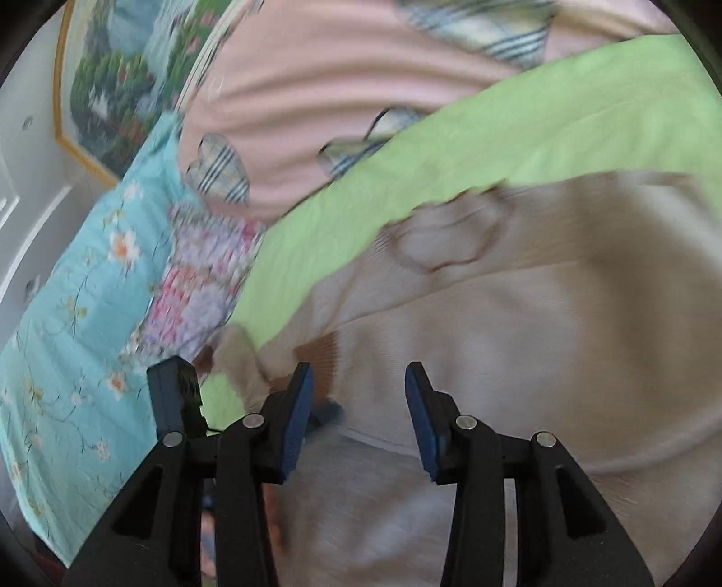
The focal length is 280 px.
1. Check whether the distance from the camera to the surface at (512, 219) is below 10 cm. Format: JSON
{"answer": false}
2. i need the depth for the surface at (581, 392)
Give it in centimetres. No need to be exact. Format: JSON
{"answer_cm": 12}
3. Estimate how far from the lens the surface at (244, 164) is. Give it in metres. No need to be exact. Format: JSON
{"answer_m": 0.47}
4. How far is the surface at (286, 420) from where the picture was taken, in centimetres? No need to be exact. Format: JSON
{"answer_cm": 8}
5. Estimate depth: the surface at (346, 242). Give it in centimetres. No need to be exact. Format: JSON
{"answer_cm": 37}
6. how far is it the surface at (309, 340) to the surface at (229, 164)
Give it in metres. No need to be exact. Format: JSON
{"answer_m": 0.41}
